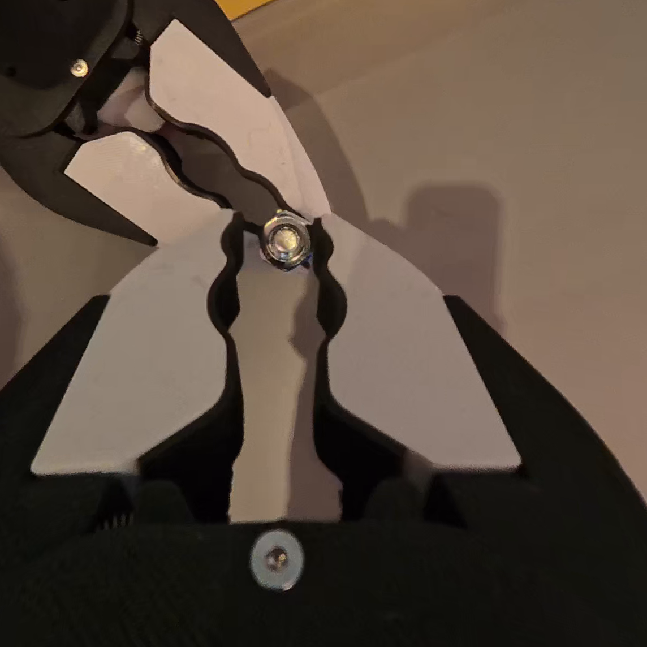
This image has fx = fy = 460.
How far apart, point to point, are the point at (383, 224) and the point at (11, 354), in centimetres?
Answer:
26.0 cm
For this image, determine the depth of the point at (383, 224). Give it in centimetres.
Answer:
26.3 cm
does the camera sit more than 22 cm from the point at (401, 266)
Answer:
no
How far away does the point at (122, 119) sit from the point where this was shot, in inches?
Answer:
6.4 in
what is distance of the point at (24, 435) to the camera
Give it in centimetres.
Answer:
6.8 cm
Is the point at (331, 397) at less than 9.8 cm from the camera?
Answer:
yes
